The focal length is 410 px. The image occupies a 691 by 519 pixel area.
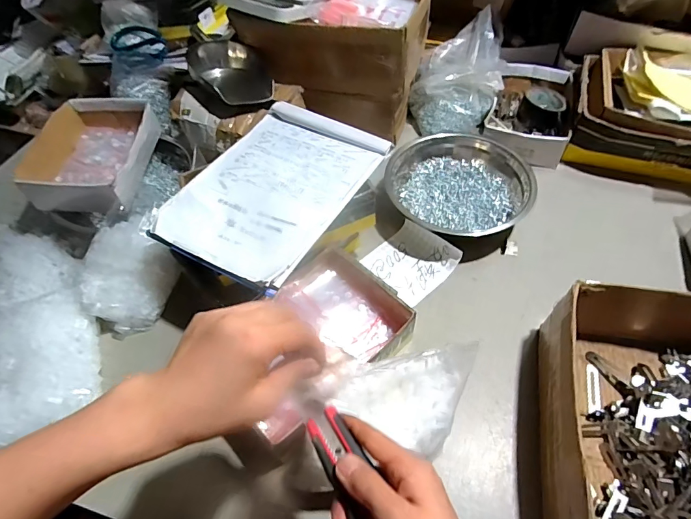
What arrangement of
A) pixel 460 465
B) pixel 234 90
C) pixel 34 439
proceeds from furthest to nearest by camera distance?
pixel 234 90 → pixel 460 465 → pixel 34 439

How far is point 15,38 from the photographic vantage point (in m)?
1.123

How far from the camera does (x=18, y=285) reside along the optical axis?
2.256 ft

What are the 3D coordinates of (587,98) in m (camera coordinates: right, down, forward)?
(0.447, -0.295, 0.764)

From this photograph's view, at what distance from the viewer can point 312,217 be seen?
548 mm

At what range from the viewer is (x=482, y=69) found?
848 mm

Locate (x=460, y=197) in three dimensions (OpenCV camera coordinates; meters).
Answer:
(0.210, -0.111, 0.756)

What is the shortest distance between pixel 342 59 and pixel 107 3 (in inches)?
20.54

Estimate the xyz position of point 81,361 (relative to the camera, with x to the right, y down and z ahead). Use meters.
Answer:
(-0.369, 0.144, 0.585)

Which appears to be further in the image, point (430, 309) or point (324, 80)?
point (324, 80)

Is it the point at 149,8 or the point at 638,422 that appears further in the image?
the point at 149,8

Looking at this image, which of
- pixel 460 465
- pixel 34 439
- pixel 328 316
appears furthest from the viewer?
pixel 328 316

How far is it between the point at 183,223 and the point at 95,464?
35.5cm

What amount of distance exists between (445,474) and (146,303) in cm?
48.6

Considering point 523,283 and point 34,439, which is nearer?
point 34,439

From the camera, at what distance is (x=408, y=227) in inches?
28.33

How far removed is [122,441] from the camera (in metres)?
0.255

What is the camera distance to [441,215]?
72.3 centimetres

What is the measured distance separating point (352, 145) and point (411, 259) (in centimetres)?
21.2

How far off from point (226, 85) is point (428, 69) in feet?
1.318

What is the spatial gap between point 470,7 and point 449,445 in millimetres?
910

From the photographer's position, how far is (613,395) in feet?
1.743

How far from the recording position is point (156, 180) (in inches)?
30.66
